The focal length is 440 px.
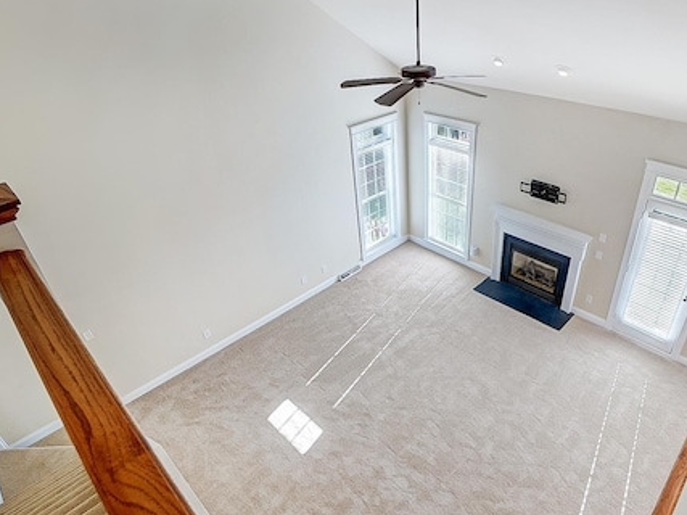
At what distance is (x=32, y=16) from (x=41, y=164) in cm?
115

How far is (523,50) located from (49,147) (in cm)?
428

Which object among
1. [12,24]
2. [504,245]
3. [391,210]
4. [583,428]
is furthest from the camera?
[391,210]

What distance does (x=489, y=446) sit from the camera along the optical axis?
441cm

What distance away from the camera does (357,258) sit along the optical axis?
7.20 metres

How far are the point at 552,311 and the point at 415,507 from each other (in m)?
3.38

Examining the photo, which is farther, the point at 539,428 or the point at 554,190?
the point at 554,190

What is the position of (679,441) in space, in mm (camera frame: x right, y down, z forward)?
(3501, 1924, 4109)

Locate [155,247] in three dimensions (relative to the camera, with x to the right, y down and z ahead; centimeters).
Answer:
(-193, -11, 504)

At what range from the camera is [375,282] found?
6991 mm

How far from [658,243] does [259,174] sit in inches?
189

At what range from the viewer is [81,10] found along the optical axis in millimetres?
3943

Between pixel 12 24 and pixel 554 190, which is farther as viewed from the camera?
pixel 554 190

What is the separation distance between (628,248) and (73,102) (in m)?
5.92

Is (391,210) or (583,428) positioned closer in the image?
(583,428)

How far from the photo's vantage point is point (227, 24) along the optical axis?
466 centimetres

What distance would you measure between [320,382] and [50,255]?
297 centimetres

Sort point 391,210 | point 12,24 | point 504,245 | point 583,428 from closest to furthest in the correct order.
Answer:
point 12,24
point 583,428
point 504,245
point 391,210

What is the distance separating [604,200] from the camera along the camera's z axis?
4.95 meters

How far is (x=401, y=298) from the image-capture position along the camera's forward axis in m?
6.60

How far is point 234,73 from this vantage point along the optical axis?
4888 mm

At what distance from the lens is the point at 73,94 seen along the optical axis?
4.14m

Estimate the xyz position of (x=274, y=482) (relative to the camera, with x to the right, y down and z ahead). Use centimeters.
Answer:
(-63, 218, 446)
